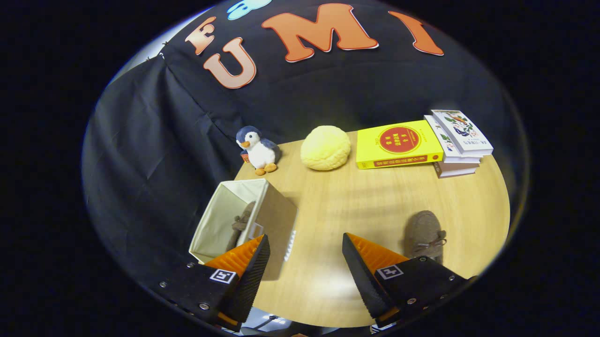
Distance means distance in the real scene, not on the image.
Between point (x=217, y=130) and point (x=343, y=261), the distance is 40.1 inches.
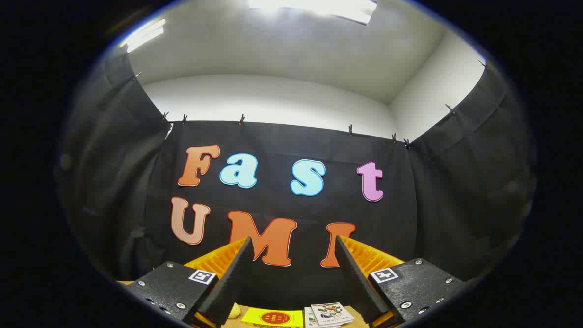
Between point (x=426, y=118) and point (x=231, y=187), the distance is 81.1 inches.
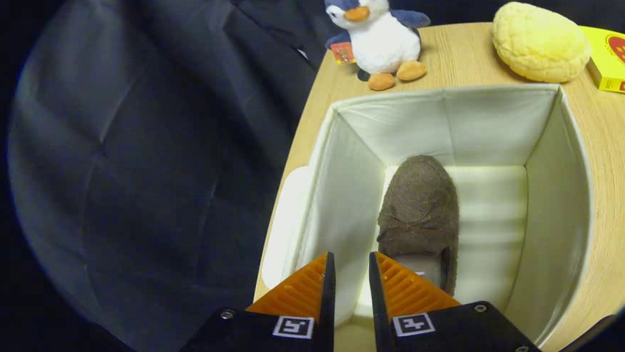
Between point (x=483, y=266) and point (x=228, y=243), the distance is 26.3 inches.
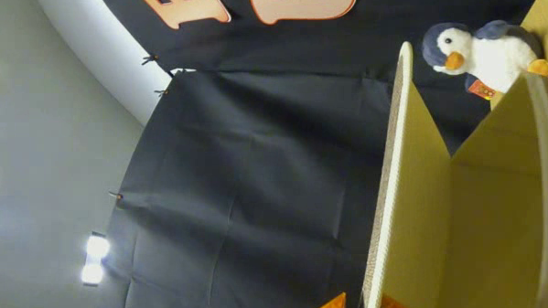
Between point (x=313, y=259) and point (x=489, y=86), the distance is 27.0 inches.
